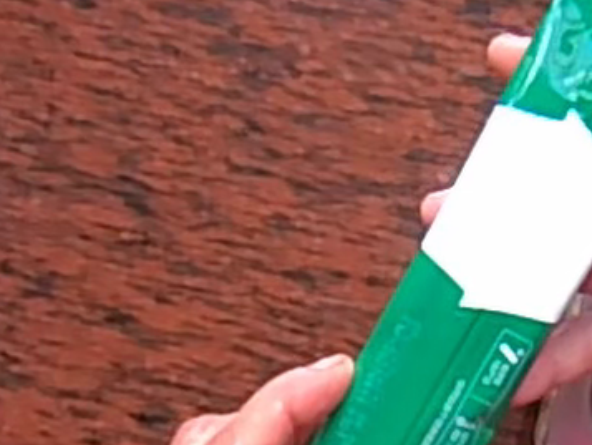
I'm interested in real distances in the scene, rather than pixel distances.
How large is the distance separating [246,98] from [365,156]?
0.04m

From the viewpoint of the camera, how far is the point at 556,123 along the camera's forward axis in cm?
28.2

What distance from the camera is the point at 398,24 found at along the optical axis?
379mm

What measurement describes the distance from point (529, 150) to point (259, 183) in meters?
0.13

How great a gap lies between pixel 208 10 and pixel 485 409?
0.17 metres

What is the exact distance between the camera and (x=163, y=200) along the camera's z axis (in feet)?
1.30

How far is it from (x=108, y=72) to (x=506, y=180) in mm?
163

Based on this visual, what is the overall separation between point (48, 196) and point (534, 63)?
0.19 metres

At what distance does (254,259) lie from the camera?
394 mm

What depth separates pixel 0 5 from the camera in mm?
399

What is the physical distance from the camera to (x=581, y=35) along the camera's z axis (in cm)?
28.3

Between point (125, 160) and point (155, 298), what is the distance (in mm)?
47

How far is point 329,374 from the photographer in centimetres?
29.0

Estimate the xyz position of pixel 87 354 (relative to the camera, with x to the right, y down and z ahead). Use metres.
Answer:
(-0.071, 0.045, 0.406)

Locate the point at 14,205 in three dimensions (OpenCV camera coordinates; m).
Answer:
(-0.095, -0.006, 0.406)

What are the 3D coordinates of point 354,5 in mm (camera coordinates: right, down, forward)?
(19, -71, 380)

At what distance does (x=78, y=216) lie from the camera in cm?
40.2

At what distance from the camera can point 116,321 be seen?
40.3cm
